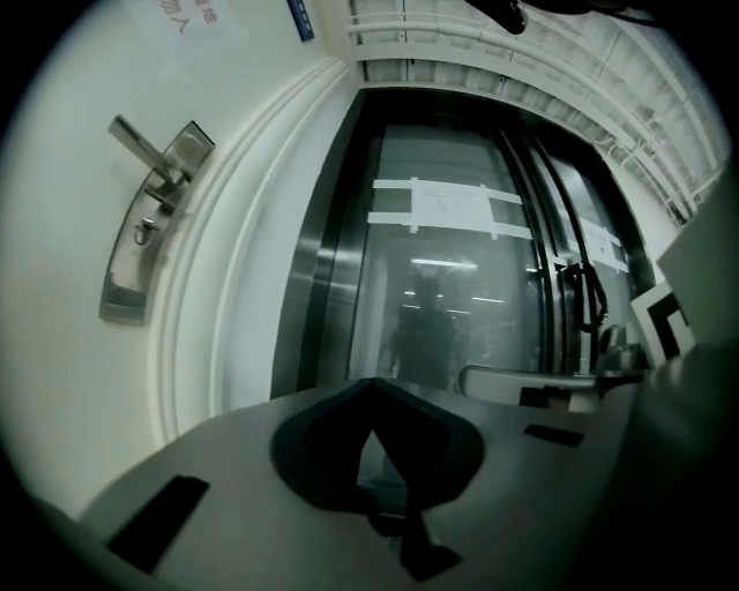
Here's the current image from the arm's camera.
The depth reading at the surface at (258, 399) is 349 millimetres.
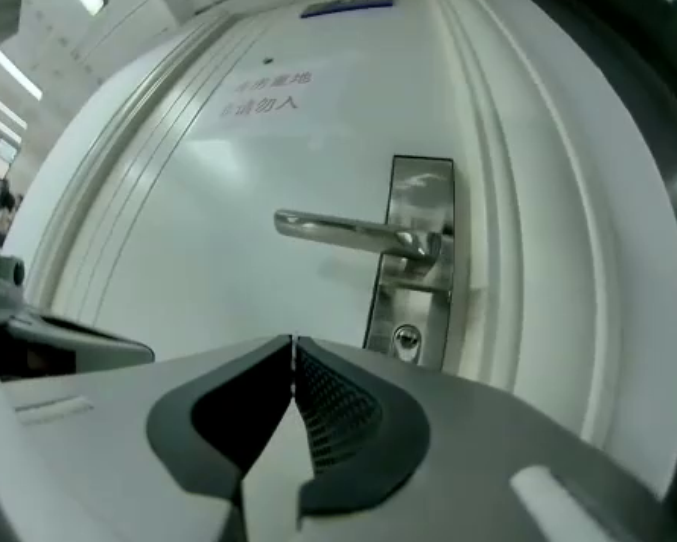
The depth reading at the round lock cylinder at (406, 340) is 201 millimetres.
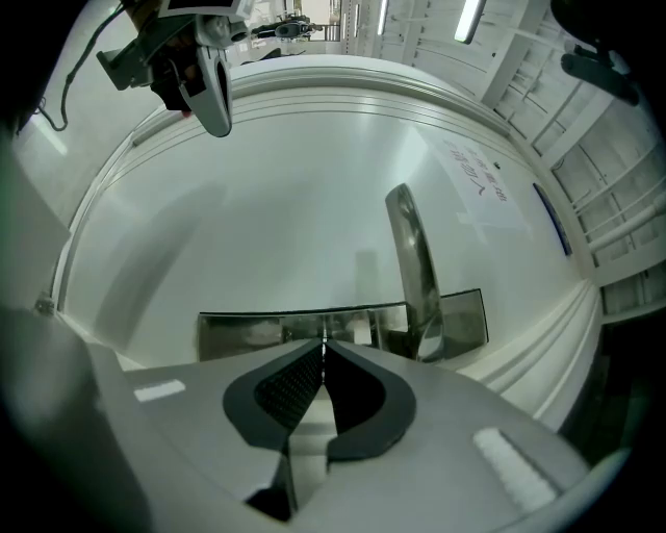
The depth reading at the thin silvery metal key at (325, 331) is 138 millimetres.
